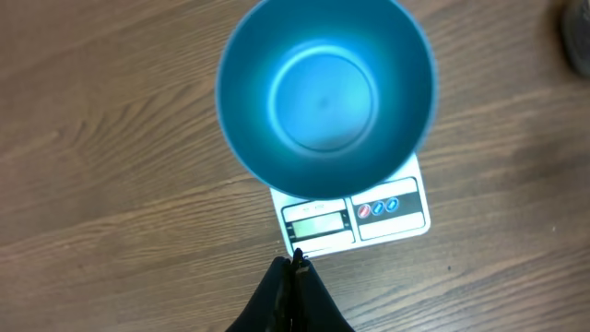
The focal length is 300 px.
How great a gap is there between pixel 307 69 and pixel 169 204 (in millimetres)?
223

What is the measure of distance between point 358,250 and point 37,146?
41.4 centimetres

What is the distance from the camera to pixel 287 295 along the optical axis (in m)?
0.08

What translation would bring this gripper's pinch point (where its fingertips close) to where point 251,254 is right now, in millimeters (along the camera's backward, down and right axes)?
(-250, 67, -51)

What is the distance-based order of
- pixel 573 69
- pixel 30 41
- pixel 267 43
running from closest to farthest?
pixel 267 43 → pixel 573 69 → pixel 30 41

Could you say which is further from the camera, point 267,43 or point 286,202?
point 286,202

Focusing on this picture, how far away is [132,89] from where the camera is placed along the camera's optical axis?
13.95 inches

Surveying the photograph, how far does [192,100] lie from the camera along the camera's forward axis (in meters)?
0.35

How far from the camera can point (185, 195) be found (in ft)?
1.15

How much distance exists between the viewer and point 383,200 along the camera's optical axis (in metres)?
0.30

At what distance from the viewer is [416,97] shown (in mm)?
237

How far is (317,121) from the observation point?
0.964 feet

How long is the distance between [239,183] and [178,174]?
7.5 centimetres

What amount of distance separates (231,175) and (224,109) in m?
0.12

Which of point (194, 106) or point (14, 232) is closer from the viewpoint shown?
point (194, 106)

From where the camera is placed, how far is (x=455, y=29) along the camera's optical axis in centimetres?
30.7

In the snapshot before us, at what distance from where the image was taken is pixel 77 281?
0.38 meters

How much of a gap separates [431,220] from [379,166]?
122mm

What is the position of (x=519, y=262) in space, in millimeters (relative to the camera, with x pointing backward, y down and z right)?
(-310, 100, 233)

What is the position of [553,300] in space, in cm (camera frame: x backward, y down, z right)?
(-30.8, 13.8, 26.7)

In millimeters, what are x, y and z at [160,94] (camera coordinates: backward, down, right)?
(-350, -85, -159)

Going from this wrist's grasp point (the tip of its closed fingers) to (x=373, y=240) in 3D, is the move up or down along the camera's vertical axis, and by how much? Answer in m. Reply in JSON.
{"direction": "down", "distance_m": 0.043}

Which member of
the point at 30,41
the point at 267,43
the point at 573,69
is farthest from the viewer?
the point at 30,41

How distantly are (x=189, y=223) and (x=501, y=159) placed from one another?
349mm

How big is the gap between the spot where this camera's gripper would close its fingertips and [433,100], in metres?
0.18

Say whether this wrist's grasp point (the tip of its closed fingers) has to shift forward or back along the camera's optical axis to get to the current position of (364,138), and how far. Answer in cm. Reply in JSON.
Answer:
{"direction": "forward", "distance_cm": 18.7}
